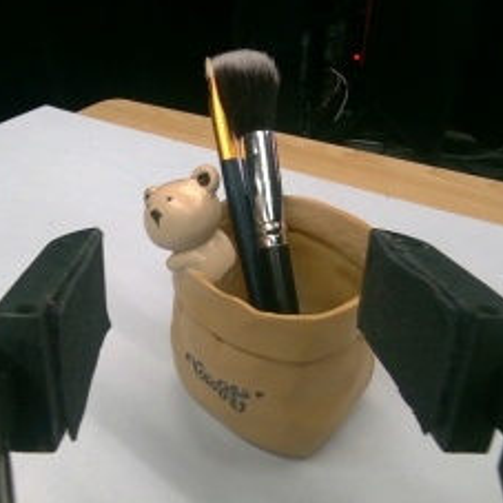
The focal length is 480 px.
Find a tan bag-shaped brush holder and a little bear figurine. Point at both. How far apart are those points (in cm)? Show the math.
Tan bag-shaped brush holder: pixel (273, 368), depth ≈ 15.6 cm
Little bear figurine: pixel (182, 202), depth ≈ 15.7 cm
Difference in the image plane ≈ 6.1 cm
Depth difference = 15.7 - 15.6 = 0.1 cm
Straight-line distance = √(difference in the image plane² + depth difference²) = √(6.1² + 0.1²) = 6.1 cm
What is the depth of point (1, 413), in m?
0.060
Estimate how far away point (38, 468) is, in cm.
19.6
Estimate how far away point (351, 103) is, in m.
1.826
